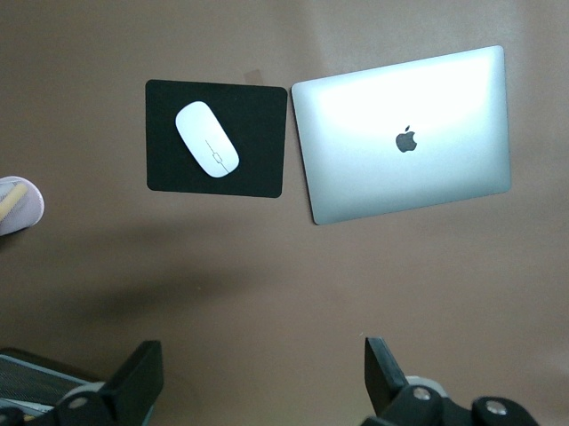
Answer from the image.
[request] Hey, is the silver-grey laptop within 20 cm of your fingertips right now?
A. Yes
B. No
[reply] B. No
